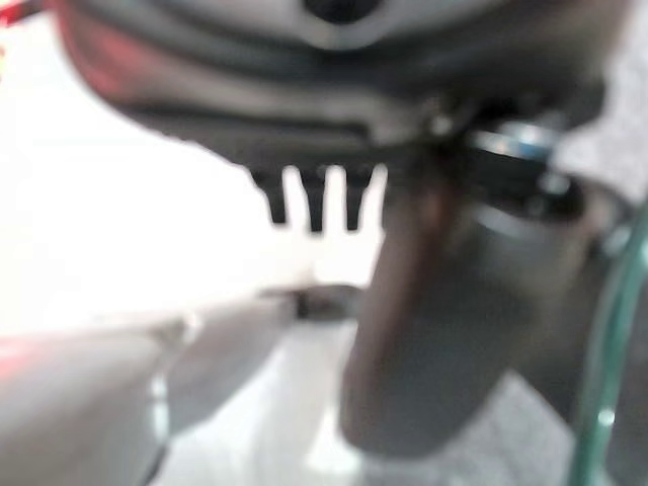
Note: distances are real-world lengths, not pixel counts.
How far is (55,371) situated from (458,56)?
148mm

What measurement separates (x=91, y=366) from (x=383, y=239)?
122 mm

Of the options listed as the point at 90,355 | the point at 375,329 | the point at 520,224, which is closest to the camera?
the point at 520,224

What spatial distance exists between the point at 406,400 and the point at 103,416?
0.345 feet

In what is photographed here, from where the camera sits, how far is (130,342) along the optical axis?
5.67 inches

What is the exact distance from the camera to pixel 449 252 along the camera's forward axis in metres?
0.05

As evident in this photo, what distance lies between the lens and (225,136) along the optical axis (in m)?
0.06

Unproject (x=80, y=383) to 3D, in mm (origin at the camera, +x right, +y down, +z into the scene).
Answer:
(-91, 45, 107)

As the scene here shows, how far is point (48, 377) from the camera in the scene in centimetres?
10.2

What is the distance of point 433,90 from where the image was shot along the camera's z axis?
49mm

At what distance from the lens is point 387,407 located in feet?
0.26

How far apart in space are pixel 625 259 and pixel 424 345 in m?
0.11

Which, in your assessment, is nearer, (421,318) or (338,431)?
(421,318)

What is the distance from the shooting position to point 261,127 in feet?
0.19

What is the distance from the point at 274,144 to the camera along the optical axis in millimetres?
64

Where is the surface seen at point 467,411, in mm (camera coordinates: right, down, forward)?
(30, 36, 71)

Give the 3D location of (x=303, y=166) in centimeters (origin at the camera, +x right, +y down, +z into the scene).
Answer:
(-0.9, -2.2, 7.6)

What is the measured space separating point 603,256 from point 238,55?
0.530 ft

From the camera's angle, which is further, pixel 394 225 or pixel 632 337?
pixel 632 337

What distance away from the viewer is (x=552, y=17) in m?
0.04

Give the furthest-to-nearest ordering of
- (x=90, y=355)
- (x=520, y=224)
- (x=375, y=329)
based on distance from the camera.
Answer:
(x=90, y=355), (x=375, y=329), (x=520, y=224)

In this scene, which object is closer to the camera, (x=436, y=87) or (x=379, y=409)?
(x=436, y=87)
